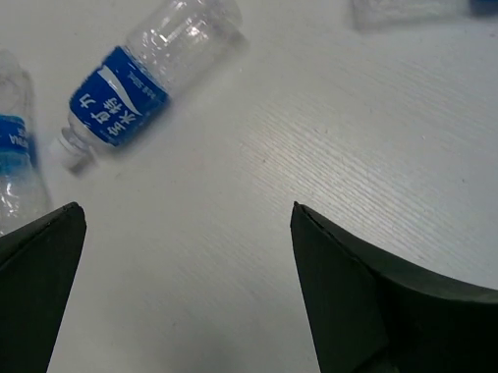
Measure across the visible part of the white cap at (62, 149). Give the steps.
Real span: about 3.3 cm
Edge pixels: (52, 142), (80, 162)
Span in pixels = sqrt((80 - 52)^2 + (162 - 142)^2) = 34 px
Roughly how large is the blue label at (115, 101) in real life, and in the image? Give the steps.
Real span: about 6.7 cm
Edge pixels: (89, 128), (145, 72)
Span in pixels = sqrt((145 - 89)^2 + (128 - 72)^2) = 79 px
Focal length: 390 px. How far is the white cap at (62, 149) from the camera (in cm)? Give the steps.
Distance = focal length * real span / span in pixels = 390 * 3.3 / 34 = 37.9 cm
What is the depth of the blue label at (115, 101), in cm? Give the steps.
Distance = focal length * real span / span in pixels = 390 * 6.7 / 79 = 33.1 cm
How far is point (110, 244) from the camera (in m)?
0.35
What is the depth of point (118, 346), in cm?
33.2
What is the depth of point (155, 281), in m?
0.34
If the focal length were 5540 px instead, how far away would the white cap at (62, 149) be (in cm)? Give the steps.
Distance = focal length * real span / span in pixels = 5540 * 3.3 / 34 = 537.7 cm
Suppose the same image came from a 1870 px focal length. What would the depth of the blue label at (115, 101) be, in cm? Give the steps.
Distance = focal length * real span / span in pixels = 1870 * 6.7 / 79 = 158.6 cm
